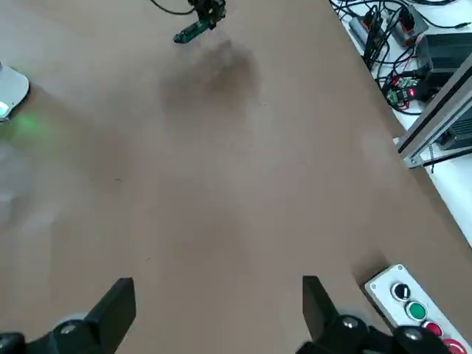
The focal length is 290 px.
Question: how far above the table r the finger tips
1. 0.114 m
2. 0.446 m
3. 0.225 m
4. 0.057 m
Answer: 2

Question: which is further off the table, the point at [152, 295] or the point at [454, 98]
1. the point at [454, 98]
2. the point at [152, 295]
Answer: 1

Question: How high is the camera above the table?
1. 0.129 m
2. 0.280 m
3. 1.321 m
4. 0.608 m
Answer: 4

